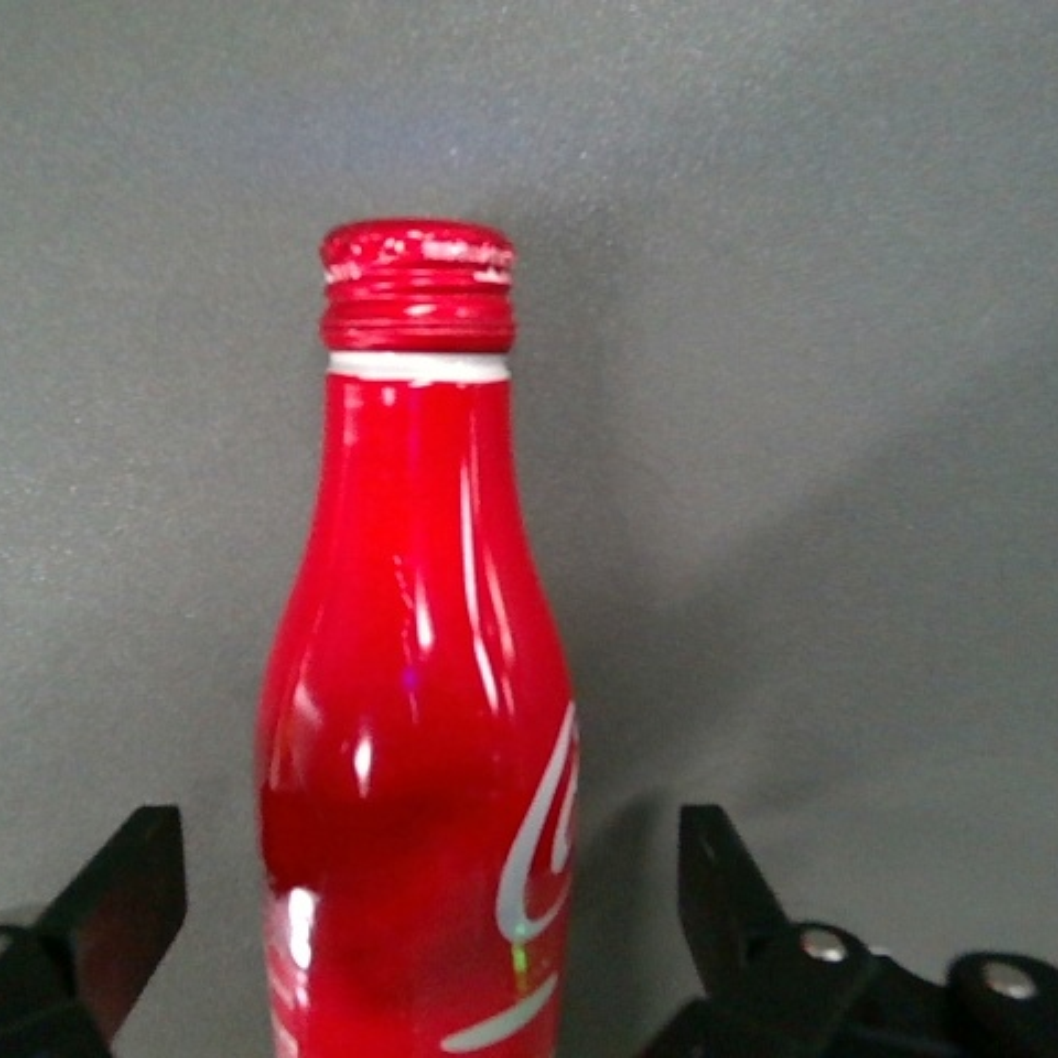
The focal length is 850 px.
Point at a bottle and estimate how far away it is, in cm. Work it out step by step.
Location: (417, 728)
Edges: (278, 638), (556, 638)
Size in the image = 556 - 278 = 278 px
Physical size: about 4.2 cm
Distance = focal length * physical size / size in the image = 850 * 4.2 / 278 = 12.8 cm
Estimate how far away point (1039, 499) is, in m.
0.152
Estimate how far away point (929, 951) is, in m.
0.169
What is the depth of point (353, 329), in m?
0.119
